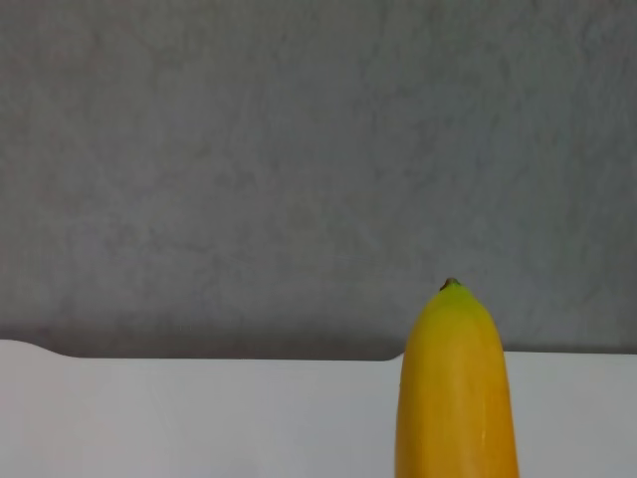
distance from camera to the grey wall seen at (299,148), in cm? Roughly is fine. around 52 cm
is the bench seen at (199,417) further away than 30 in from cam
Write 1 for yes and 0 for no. 0
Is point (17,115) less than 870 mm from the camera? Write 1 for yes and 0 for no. 1
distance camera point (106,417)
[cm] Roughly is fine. around 46 cm
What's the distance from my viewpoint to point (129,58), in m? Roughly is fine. around 0.45 m
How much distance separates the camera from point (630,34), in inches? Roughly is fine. around 20 in
